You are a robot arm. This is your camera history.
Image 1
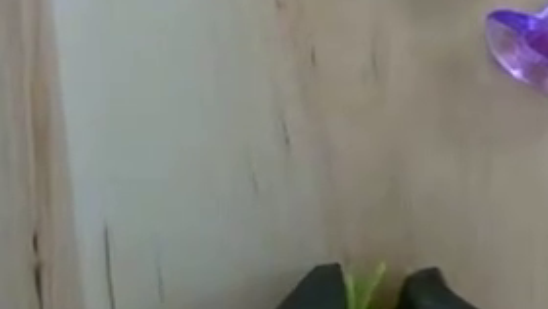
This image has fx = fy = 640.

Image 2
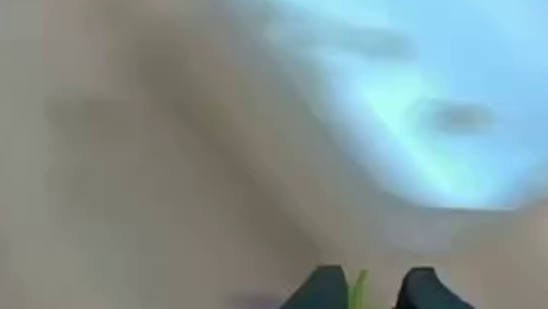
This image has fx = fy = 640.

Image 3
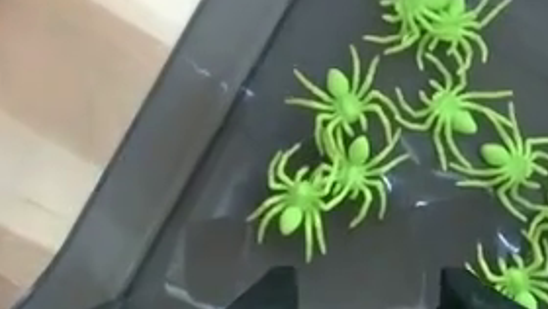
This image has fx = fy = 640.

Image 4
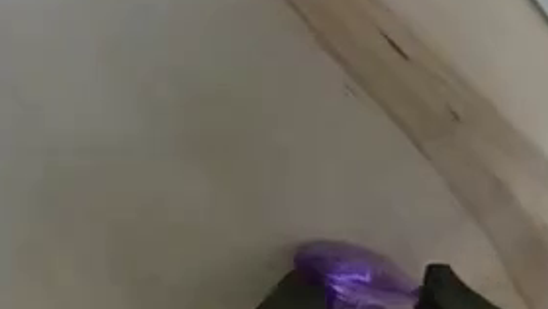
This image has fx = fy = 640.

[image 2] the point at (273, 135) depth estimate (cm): 28.1
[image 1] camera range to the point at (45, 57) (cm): 10.9
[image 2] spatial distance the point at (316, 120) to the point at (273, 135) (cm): 2.0
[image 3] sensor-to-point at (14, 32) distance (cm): 20.5
